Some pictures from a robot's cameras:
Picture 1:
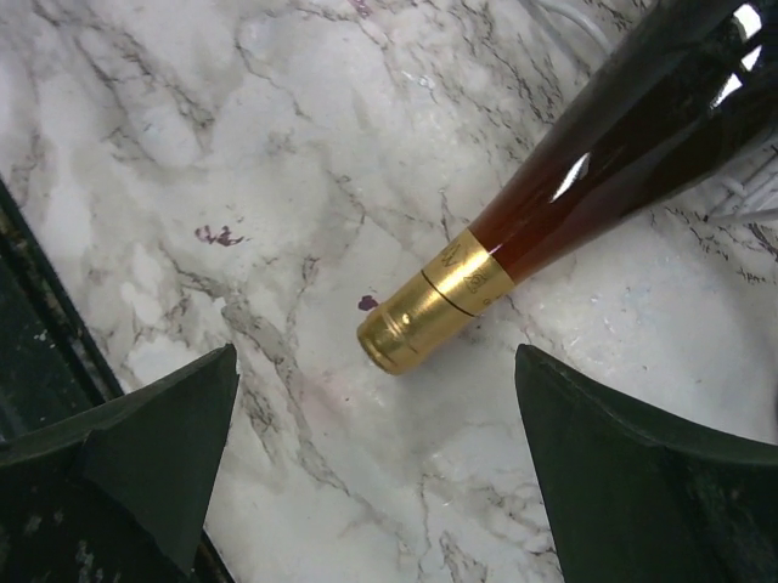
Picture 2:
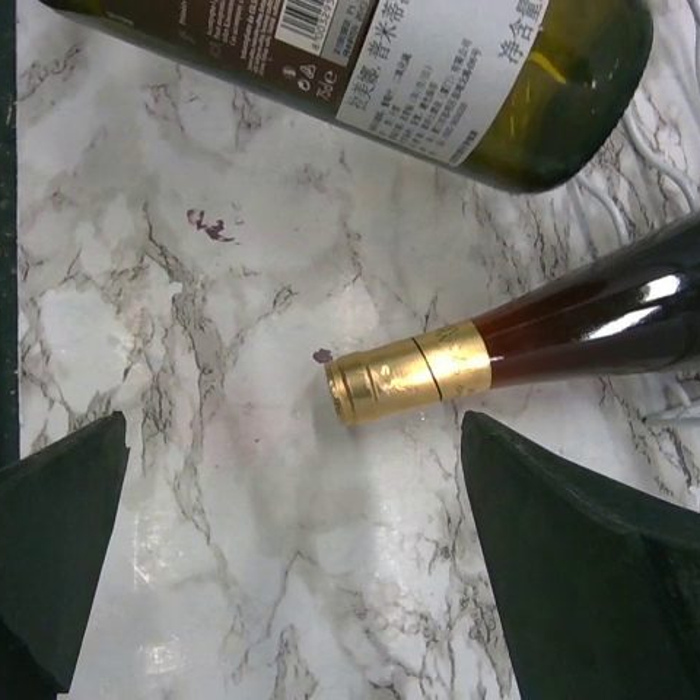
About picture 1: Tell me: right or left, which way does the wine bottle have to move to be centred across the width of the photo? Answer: left
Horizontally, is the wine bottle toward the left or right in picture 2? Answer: right
